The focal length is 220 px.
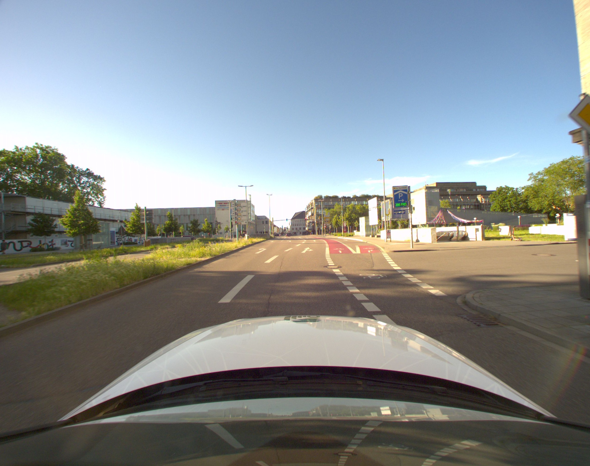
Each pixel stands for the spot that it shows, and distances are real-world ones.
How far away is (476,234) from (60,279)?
2826 centimetres

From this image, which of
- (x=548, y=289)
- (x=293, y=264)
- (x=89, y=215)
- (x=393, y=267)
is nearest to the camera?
(x=548, y=289)

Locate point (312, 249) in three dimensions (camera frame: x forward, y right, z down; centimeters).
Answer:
(1710, 103, 139)

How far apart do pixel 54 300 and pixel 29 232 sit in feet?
159

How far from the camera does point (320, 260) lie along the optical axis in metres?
11.3

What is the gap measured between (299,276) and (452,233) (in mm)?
21796

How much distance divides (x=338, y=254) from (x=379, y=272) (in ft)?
19.4

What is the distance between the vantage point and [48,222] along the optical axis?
1379 inches

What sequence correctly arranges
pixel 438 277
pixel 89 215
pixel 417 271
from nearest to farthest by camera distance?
pixel 438 277, pixel 417 271, pixel 89 215

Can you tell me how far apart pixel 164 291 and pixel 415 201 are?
81073 millimetres

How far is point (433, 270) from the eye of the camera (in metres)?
7.74

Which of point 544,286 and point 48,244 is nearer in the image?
point 544,286

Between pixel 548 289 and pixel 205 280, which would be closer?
pixel 548 289

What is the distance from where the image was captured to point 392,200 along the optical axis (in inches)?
598

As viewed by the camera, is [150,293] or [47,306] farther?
[150,293]

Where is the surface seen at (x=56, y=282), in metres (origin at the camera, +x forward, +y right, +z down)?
(5.40, -5.95, 1.22)

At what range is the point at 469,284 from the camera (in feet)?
19.6

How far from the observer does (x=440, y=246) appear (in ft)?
50.7

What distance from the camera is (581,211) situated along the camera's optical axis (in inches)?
159

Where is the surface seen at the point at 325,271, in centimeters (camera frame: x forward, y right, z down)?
(832, 98, 148)

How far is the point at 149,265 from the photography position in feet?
25.1

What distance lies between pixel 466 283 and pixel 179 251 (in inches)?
534

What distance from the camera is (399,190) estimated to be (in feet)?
49.5
